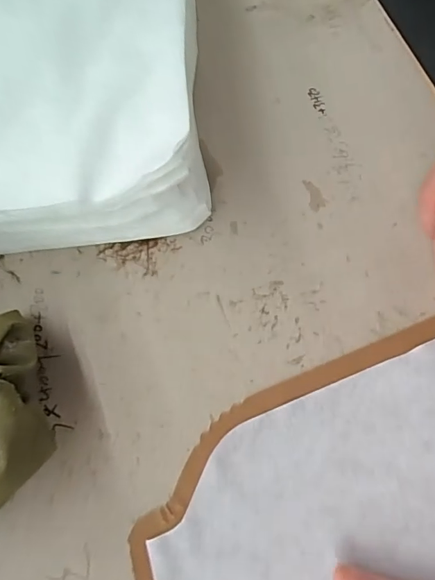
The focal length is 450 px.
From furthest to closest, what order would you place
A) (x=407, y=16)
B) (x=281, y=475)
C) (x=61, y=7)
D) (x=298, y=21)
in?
1. (x=407, y=16)
2. (x=298, y=21)
3. (x=61, y=7)
4. (x=281, y=475)

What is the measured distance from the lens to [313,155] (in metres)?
0.276

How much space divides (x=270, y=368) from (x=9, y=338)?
0.133 m

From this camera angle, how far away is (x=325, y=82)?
28.5cm

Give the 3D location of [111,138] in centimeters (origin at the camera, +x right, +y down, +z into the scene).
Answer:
(-5.4, -7.9, 23.2)

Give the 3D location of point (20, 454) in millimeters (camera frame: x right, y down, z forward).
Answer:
(-83, 69, 209)

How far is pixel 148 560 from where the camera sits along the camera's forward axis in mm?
227

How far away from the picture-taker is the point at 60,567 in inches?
9.12

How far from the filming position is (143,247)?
10.74 inches

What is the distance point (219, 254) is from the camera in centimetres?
26.5

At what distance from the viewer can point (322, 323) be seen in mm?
247

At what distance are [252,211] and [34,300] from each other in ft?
0.448

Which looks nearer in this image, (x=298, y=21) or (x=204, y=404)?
(x=204, y=404)

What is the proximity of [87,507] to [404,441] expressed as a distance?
16.1 cm

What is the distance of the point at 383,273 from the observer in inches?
9.78

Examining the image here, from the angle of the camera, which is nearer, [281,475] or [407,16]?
[281,475]

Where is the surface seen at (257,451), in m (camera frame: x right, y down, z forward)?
(0.021, 0.081, 0.233)

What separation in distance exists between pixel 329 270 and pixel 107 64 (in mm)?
169

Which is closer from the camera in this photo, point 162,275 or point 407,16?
point 162,275

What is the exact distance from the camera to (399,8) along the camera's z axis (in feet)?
4.482

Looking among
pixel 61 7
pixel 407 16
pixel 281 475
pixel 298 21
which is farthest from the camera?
pixel 407 16

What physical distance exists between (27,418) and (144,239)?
0.367 feet

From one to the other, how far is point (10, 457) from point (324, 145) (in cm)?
23.5
